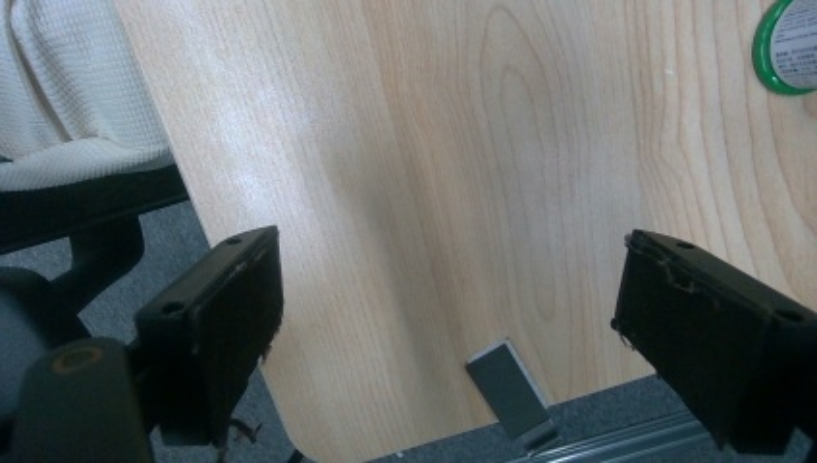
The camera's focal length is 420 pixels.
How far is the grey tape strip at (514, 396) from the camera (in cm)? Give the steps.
Real size ≈ 2.2 cm
Edge pixels: (492, 410), (535, 384)
Size in the image = √((535 - 492)² + (410 - 384)²) = 50 px
Depth = focal length · real size / size in the image = 420 · 2.2 / 50 = 18.5 cm
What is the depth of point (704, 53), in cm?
15.9
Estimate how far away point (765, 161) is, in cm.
17.2
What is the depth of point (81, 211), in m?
0.29
